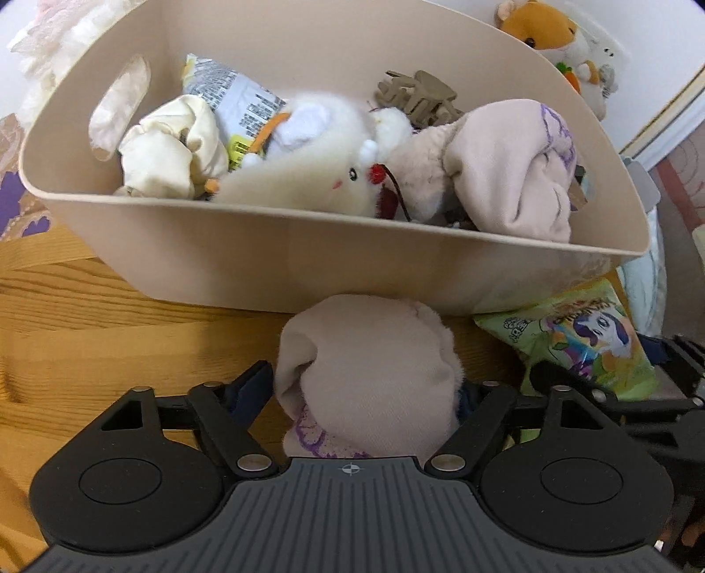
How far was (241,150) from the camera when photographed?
0.151 m

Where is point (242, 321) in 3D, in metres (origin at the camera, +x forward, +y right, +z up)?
(0.192, -0.071, -0.015)

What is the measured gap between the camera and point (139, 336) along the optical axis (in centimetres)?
16.3

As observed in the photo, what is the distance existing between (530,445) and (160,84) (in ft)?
0.788

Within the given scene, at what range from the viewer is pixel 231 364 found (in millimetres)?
181

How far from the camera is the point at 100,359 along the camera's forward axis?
5.78 inches

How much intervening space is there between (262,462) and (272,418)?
0.391 ft

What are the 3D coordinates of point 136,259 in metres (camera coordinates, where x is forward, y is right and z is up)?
(0.106, -0.086, 0.015)

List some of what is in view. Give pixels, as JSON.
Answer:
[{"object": "tub", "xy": [282, 260]}]

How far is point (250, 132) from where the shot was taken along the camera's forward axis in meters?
0.152

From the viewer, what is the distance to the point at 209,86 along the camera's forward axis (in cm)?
14.3

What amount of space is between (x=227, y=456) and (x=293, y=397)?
0.055 m

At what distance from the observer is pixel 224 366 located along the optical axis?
7.05 inches

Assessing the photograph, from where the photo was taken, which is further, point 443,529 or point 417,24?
point 417,24

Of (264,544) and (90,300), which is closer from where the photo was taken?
(264,544)

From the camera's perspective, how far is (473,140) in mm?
123

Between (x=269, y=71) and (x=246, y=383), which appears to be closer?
(x=246, y=383)
